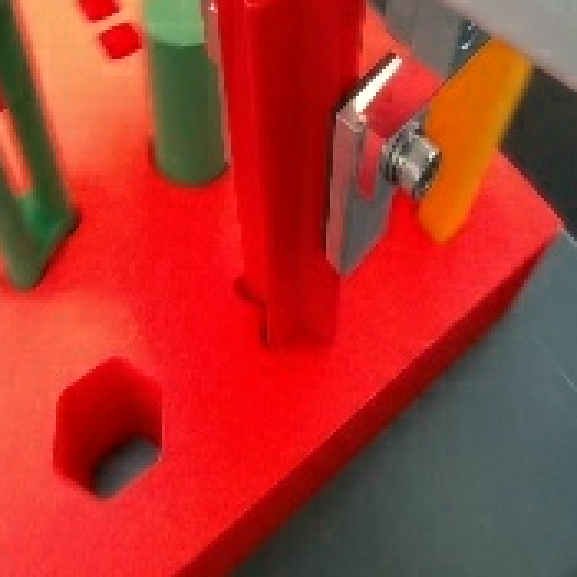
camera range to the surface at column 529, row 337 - 25.2 centimetres.
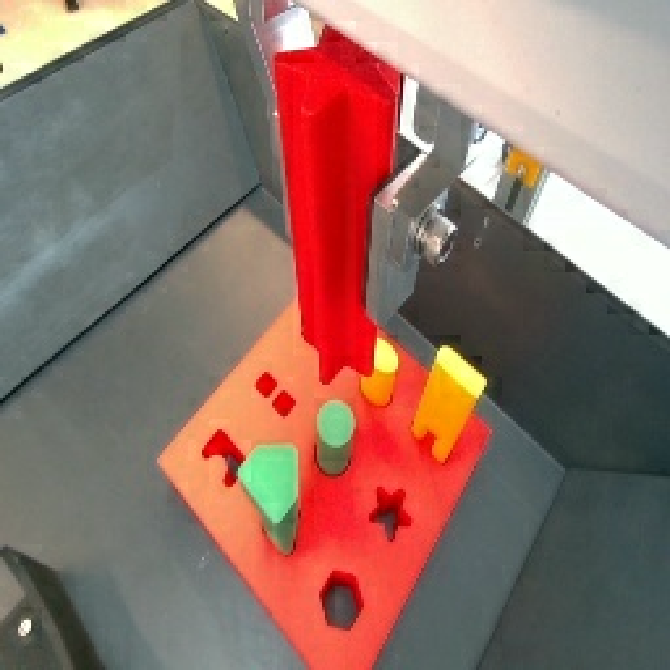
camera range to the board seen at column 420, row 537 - 35.8 centimetres.
